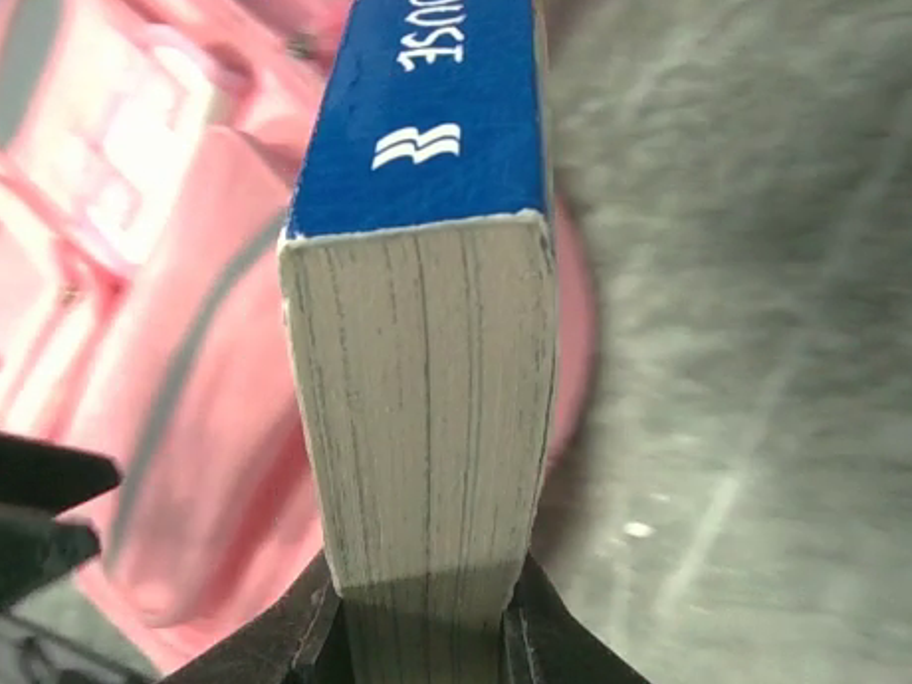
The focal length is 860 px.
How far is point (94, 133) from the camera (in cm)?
44.4
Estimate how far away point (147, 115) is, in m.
0.423
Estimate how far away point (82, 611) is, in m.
0.623
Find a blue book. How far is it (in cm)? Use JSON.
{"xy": [413, 254], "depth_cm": 7.7}
